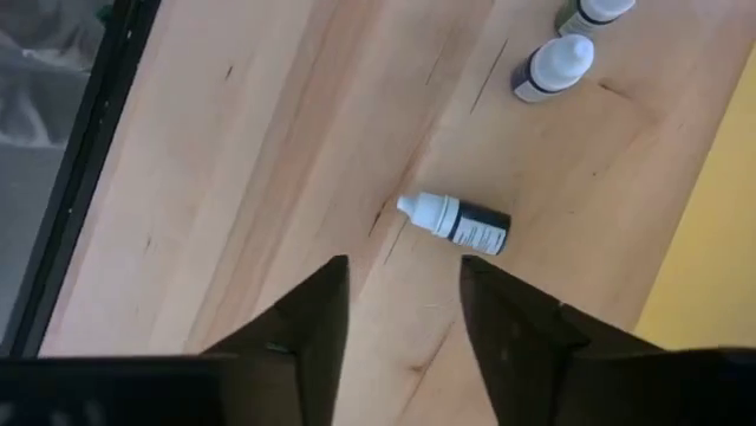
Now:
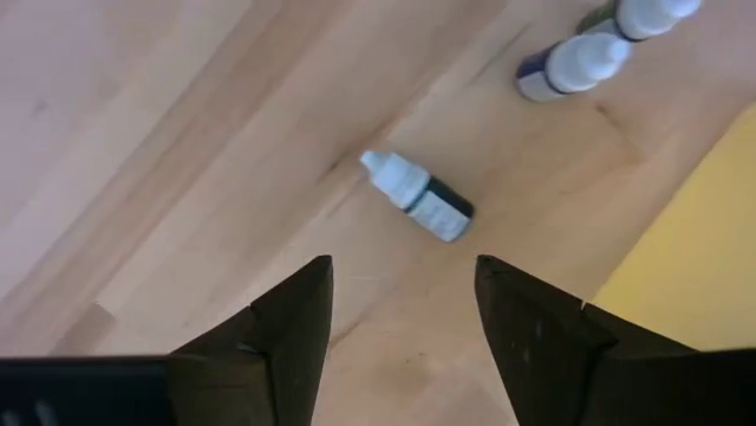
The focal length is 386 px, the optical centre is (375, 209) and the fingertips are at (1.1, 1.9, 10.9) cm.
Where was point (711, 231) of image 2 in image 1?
out of view
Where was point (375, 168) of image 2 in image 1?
[410, 211]
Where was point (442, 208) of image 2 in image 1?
[478, 228]
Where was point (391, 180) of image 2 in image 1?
[427, 217]
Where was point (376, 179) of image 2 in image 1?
[414, 219]
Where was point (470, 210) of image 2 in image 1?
[506, 221]
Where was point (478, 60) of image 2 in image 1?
[474, 85]
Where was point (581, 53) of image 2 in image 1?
[554, 58]
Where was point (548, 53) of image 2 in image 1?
[529, 64]
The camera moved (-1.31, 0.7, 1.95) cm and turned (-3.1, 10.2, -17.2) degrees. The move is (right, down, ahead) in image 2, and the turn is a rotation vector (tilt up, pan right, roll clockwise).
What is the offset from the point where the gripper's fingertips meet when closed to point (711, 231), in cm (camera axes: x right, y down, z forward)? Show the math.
In image 1: out of view, so can't triangulate
Depth ≈ 17.3 cm
Right of the camera ≈ 15.3 cm
Down from the camera ≈ 1.0 cm
Offset = (right, down, depth) - fingertips = (15.3, 1.0, 17.3) - (1.1, 1.9, 10.9) = (14.2, -0.9, 6.4) cm
Between the fingers? no
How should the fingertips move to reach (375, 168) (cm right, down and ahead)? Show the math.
In image 1: (410, 211)
Lens distortion: small
Without the rotation = (410, 211) rotated by (3.1, -10.2, 17.2) degrees = (343, 190)
Disparity in x = 343 - 375 = -32 px
Pixels from centre = 343 - 375 = -32 px
Depth = (focal length * move right - pixels from centre * move ahead) / disparity = (386 * (-1.31) - (-32) * 1.95) / (-32) = (-505.66 - (-62.4)) / (-32) = -443.26 / (-32) = 13.9 cm
Right of the camera = (x - centre x) * depth / focal length = (375 - 375) * 13.9 / 386 = 0.0 cm
Down from the camera = (y - centre y) * depth / focal length = (168 - 209) * 13.9 / 386 = -1.5 cm
Offset = (right, down, depth) - fingertips = (0.0, -1.5, 13.9) - (1.1, 1.9, 10.9) = (-1.1, -3.4, 3.0) cm
Between the fingers? no
